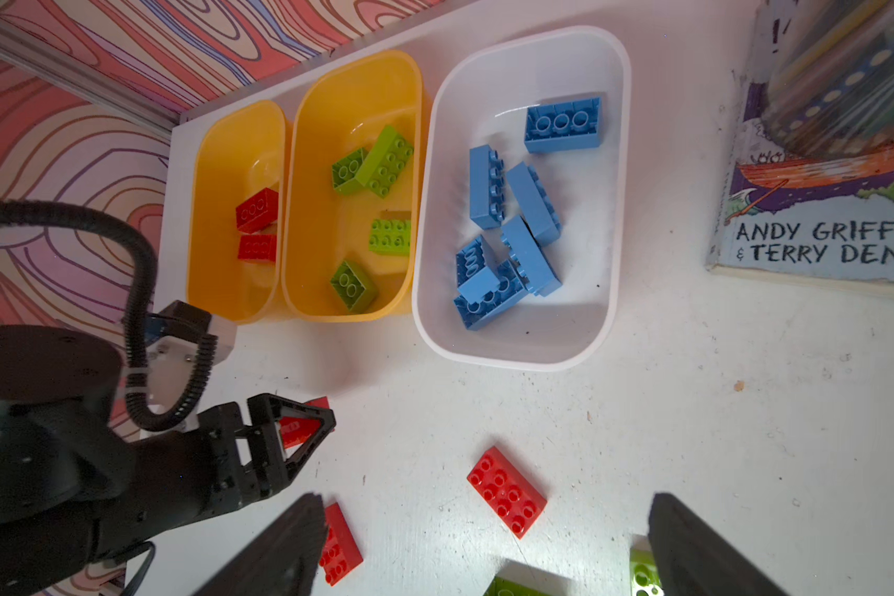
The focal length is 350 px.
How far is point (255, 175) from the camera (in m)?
0.50
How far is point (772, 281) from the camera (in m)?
0.25
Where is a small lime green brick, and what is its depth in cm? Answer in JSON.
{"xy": [392, 151], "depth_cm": 37.1}
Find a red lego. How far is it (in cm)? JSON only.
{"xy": [504, 487], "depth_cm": 29.8}
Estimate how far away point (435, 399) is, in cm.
35.3
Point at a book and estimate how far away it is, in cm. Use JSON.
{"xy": [884, 221], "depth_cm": 21.5}
